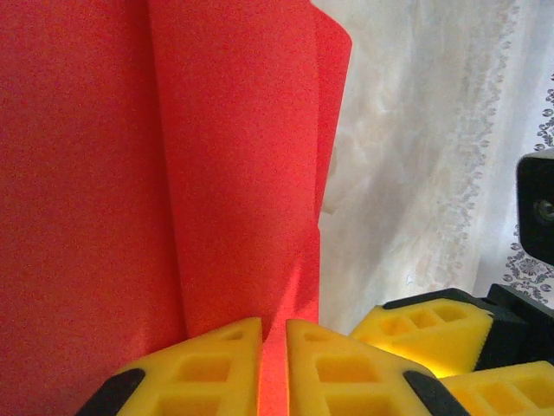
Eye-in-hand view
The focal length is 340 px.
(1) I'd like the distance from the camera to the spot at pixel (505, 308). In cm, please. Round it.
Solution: I'd estimate 14 cm.
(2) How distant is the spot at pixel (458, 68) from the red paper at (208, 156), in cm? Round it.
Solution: 23 cm or so.
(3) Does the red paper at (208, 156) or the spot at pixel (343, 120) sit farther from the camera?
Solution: the spot at pixel (343, 120)
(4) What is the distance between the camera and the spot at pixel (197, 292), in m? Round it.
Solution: 0.08 m, roughly.
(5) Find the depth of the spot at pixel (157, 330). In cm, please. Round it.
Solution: 7 cm from the camera.
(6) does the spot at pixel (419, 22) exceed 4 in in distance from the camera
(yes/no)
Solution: Yes
